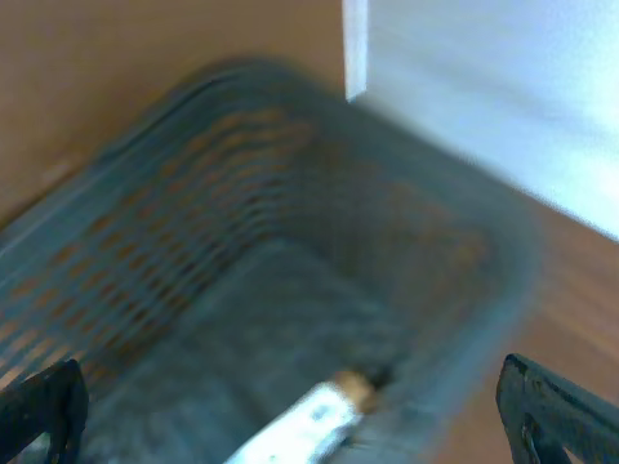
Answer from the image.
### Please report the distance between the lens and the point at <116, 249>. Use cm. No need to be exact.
It's about 38 cm away.

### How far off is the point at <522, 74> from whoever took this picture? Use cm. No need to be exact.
I'd estimate 49 cm.

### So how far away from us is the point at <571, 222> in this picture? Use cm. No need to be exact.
Roughly 58 cm from the viewpoint.

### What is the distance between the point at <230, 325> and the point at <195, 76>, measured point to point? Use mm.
Estimated: 289 mm.

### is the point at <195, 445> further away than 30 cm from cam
Yes

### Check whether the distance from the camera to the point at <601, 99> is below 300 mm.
No

